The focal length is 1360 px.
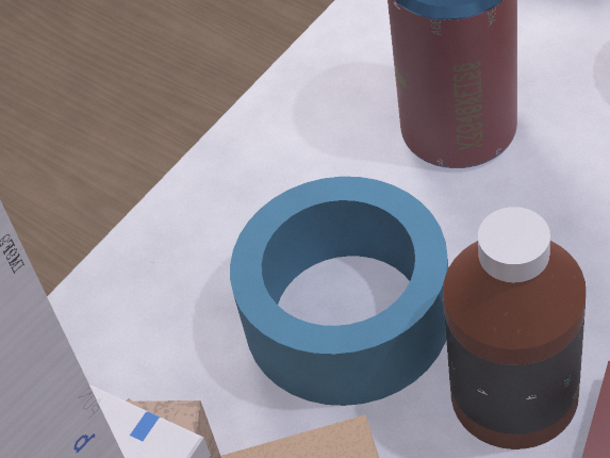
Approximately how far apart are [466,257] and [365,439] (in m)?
0.09

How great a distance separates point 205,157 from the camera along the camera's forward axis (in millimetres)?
786

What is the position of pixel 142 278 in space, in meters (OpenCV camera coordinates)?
(-0.088, 0.027, 0.739)

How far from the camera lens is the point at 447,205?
743mm

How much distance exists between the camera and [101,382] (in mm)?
701

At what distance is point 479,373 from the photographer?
60.4 cm

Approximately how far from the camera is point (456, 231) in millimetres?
732

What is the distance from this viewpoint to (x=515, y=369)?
59.1cm

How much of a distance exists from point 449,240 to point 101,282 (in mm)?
189

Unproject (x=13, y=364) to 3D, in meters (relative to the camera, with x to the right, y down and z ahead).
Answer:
(-0.066, 0.031, 0.311)

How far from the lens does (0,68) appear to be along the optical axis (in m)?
2.04

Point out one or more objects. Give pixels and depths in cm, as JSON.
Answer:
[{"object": "can", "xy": [455, 45], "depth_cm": 67.7}]

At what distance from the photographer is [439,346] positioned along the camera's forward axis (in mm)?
681
